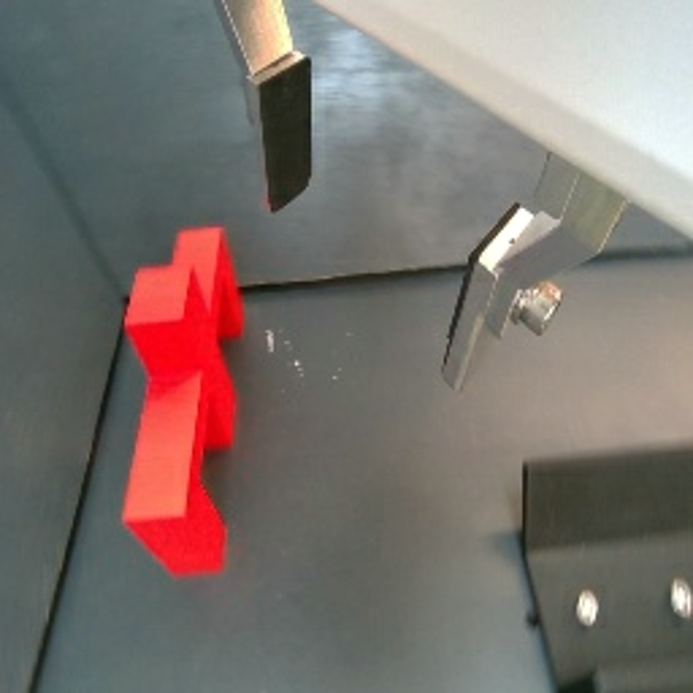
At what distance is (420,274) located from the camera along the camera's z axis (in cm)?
35.6

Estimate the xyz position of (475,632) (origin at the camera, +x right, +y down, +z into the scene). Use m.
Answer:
(0.075, 0.116, 0.230)

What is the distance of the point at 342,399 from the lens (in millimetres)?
304

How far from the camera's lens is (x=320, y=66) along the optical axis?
33.2cm

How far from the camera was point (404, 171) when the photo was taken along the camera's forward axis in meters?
0.340

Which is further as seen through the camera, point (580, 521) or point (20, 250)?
point (20, 250)

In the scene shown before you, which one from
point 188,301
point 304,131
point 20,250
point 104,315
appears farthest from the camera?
point 104,315

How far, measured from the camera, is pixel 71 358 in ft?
0.977

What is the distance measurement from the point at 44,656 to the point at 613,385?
380 mm

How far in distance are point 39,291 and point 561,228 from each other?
0.332m

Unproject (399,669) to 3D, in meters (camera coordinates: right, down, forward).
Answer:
(0.032, 0.128, 0.224)

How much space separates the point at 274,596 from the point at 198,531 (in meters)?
0.057

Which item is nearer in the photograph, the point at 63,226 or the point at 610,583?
the point at 610,583

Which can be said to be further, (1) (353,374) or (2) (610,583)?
(1) (353,374)

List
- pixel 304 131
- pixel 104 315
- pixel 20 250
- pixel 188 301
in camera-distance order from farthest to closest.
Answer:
pixel 104 315 > pixel 20 250 > pixel 188 301 > pixel 304 131

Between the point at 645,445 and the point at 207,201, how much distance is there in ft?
1.129

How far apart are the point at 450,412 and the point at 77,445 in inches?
9.97

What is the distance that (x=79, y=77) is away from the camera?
337mm

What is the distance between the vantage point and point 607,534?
0.787 ft

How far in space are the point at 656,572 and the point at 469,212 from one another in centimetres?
21.9

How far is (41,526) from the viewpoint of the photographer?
24.9 cm

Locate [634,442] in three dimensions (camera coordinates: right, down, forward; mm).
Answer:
(195, 46, 277)

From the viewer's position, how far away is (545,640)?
223 millimetres
